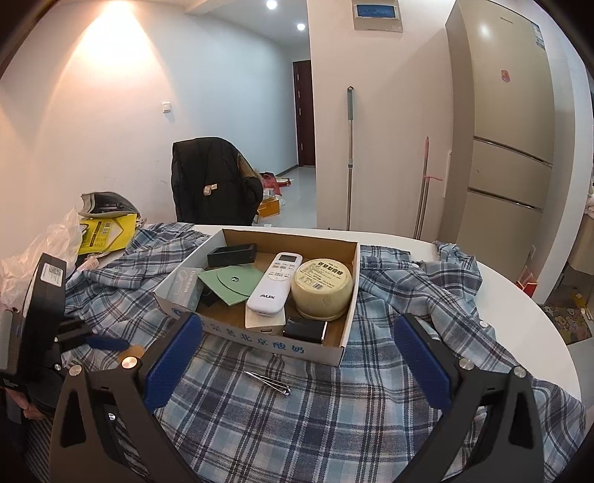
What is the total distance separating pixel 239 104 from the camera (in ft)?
7.887

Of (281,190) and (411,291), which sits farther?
(281,190)

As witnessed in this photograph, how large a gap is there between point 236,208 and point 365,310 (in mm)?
1314

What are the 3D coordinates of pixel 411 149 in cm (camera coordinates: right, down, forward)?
(74.8, -64.0, 124.7)

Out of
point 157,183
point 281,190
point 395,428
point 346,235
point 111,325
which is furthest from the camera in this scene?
point 281,190

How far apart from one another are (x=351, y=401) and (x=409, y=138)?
150.6 cm

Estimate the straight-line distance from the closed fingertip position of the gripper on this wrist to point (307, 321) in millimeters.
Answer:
107

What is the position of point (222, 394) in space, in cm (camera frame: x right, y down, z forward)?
(-7.2, 14.5, 18.4)

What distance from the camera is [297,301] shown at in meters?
0.251

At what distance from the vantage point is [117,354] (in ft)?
0.664

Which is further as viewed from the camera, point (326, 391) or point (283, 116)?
point (283, 116)

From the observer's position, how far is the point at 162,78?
132.8 cm

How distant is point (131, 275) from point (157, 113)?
1862mm

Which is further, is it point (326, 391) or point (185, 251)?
point (185, 251)

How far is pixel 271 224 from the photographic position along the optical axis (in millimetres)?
2231

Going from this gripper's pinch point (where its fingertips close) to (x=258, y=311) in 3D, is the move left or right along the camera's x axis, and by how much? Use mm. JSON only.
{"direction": "left", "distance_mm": 41}

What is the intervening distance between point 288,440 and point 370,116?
158.6 centimetres

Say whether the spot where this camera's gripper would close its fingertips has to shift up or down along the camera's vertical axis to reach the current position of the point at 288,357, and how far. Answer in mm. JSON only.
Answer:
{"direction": "down", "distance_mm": 77}

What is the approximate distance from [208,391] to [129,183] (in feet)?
6.037

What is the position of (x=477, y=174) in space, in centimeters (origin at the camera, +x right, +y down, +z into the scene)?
(84.8, -34.3, 76.9)

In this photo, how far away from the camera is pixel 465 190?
86.9 cm

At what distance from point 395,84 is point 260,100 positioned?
2340 millimetres

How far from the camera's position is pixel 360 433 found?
0.476 feet

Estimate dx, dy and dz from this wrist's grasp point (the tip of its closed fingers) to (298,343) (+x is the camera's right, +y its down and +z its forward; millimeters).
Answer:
(1, 52, 70)

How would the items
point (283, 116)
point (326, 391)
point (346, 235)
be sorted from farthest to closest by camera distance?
point (283, 116) → point (346, 235) → point (326, 391)

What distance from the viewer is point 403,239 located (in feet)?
1.387

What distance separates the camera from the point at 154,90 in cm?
131.3
